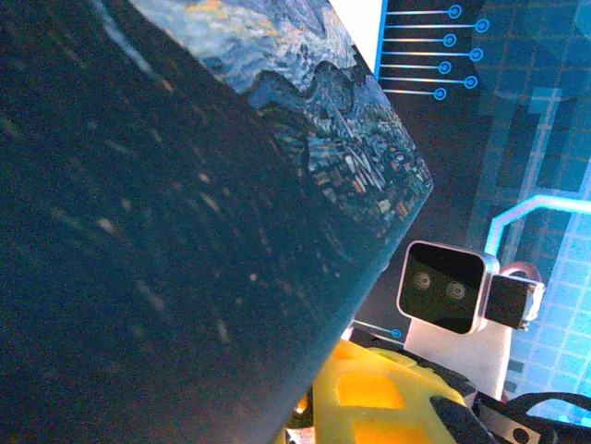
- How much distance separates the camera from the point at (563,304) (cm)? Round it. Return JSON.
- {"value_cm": 54}
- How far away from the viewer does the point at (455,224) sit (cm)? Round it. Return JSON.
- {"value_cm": 58}
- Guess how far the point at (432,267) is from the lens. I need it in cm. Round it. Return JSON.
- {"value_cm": 19}
